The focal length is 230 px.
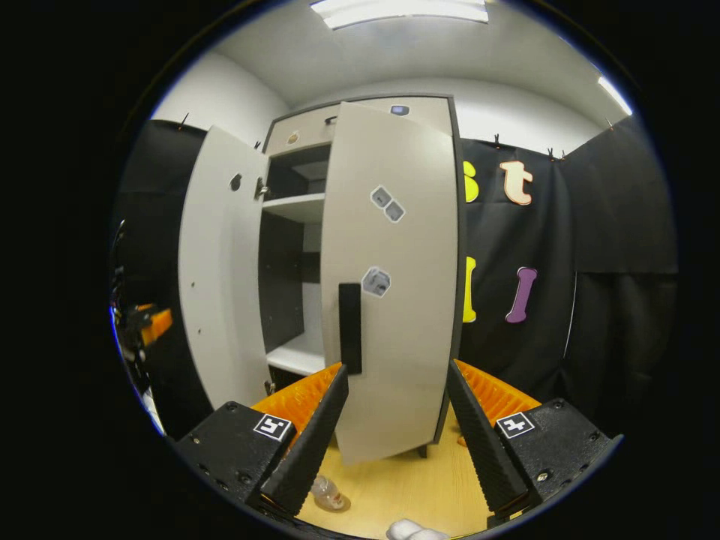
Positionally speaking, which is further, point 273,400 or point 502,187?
point 502,187

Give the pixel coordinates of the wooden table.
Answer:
(406, 480)

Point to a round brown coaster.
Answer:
[346,503]

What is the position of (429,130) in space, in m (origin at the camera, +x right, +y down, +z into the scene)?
(0.123, -0.325, 0.352)

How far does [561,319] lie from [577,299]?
5.41 inches

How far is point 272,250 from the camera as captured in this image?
1.859 feet

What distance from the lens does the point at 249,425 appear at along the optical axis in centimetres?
5.9

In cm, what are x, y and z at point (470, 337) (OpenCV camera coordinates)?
(46.1, 31.8, 83.7)

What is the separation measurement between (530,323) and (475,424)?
98.6 centimetres

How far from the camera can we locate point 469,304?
84.0 centimetres

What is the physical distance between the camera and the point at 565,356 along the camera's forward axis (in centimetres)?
64.3

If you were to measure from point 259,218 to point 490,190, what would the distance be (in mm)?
884

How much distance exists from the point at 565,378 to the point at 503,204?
3.306 feet

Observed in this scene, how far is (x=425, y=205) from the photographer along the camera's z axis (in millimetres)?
353

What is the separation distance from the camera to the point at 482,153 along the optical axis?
793 mm

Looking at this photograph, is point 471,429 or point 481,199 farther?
point 481,199

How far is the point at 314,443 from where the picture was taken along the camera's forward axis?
0.07 meters

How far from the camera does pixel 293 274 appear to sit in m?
0.64

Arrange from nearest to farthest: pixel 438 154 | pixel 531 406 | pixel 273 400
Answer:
pixel 531 406
pixel 273 400
pixel 438 154
